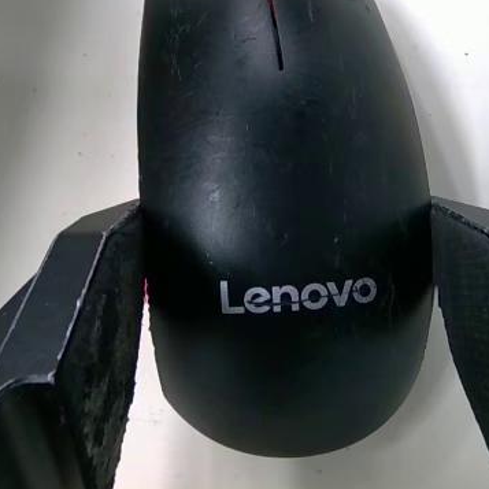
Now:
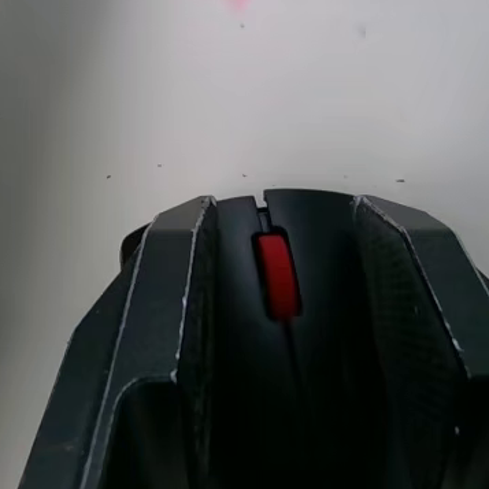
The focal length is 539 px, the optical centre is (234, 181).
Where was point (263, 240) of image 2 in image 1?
moved
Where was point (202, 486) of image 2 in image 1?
on the gripper
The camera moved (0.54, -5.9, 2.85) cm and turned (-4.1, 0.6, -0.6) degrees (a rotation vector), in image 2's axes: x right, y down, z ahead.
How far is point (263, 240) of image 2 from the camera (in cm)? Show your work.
Same point in image 1: it moved, so can't triangulate
Depth by eye ~ 9.5 cm
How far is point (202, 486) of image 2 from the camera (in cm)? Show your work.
Same point in image 1: it moves with the camera, so can't triangulate
Depth by eye ~ 6.6 cm
